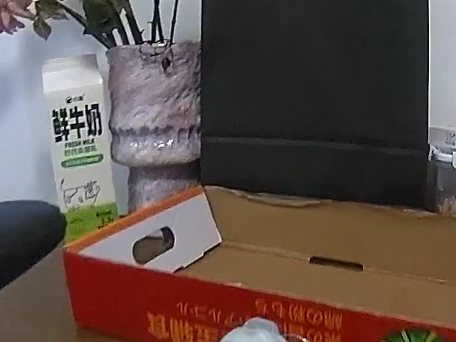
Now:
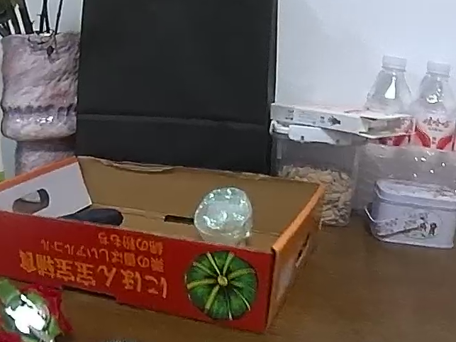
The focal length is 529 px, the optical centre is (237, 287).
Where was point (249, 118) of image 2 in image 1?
[403, 141]
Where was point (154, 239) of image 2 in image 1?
[331, 311]
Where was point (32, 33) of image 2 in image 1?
[143, 43]
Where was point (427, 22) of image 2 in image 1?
out of view
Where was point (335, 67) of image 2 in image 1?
out of view
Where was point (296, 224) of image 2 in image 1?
out of view
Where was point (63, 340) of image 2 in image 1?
out of view
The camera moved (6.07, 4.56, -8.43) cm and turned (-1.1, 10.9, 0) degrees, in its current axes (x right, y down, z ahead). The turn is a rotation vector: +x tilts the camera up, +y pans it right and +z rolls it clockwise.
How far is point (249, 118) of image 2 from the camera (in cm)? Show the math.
Match in image 1: (403, 141)
Lens distortion: too large to triangulate
Estimated depth ≈ 61.6 cm
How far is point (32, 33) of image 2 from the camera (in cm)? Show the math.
Match in image 1: (143, 43)
Lens distortion: too large to triangulate
Estimated depth ≈ 60.8 cm
